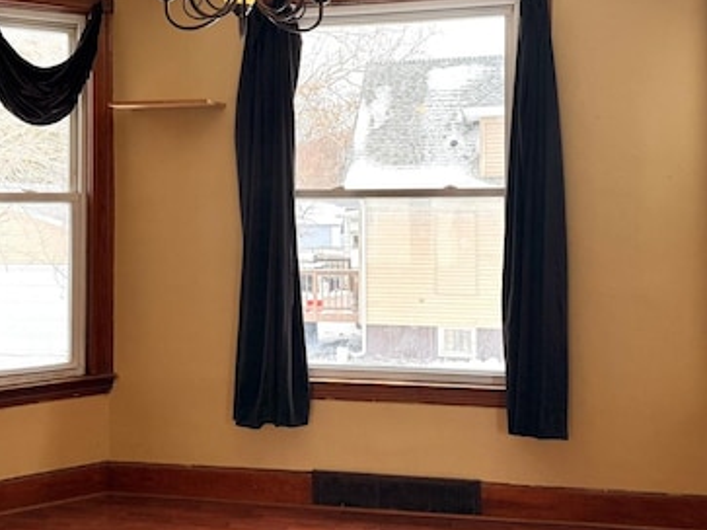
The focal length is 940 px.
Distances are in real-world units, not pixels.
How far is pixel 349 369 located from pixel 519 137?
1.40 meters

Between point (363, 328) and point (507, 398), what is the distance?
771 mm

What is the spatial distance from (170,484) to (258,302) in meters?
1.08

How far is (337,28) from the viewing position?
15.2 feet

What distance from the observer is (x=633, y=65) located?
4.33 meters

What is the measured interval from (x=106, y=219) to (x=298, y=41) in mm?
1335

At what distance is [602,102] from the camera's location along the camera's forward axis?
4.37 metres

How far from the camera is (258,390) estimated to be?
15.2ft

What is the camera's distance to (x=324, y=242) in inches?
186

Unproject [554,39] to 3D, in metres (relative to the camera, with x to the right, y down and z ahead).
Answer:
(0.93, -1.05, 4.39)

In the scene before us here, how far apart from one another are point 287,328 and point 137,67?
1.56 meters

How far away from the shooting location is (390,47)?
459cm

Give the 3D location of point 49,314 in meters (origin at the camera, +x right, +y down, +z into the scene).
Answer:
(-1.52, 0.25, 4.69)

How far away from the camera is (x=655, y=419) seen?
14.5 ft

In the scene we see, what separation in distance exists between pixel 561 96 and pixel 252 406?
2086 mm

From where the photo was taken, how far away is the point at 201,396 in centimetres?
483

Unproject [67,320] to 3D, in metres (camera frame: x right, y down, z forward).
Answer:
(-1.45, 0.28, 4.75)

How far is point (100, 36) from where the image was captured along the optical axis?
184 inches
